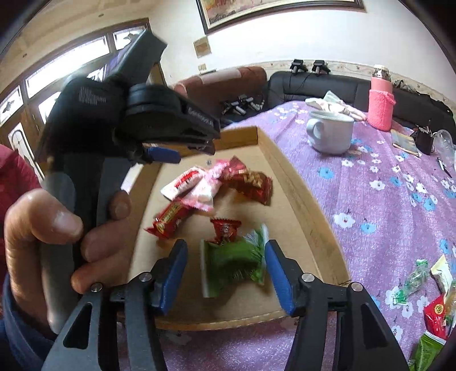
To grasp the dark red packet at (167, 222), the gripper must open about 2.6 cm.
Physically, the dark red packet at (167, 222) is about 4.8 cm in length.
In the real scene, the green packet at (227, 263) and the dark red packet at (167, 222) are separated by 8.9 cm, point to point.
